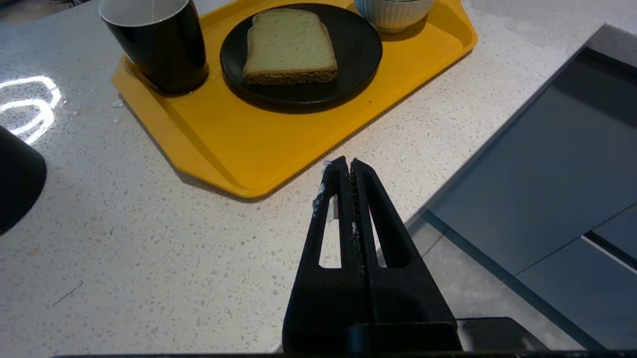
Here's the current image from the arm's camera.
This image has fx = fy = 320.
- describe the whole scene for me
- a black gripper is reaching over a pale speckled countertop toward a yellow tray. the tray holds a dark cup with a white inside, a slice of bread on a black plate and part of a ribbed bowl. grey-blue drawer fronts show off to the right.
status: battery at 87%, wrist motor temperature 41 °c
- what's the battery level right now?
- the battery is at 87%.
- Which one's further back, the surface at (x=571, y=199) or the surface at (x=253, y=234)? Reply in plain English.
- Of the surface at (x=571, y=199) and the surface at (x=253, y=234), the one sitting further away is the surface at (x=571, y=199).
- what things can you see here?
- there's a tray with a dark cup, a slice of bread on a plate and a pale ribbed bowl, plus a black gripper, a dark rounded object at the left edge and some drawers below the counter.
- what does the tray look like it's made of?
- probably plastic
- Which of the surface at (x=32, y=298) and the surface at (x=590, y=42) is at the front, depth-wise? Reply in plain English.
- Looking at the surface at (x=32, y=298) and the surface at (x=590, y=42), what sits nearer the lens is the surface at (x=32, y=298).
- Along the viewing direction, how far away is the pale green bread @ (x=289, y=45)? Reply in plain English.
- Along the camera's viewing axis, the pale green bread @ (x=289, y=45) is 399 mm out.
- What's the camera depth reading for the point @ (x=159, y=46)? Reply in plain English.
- Seen from the camera, the point @ (x=159, y=46) lies at a depth of 321 mm.
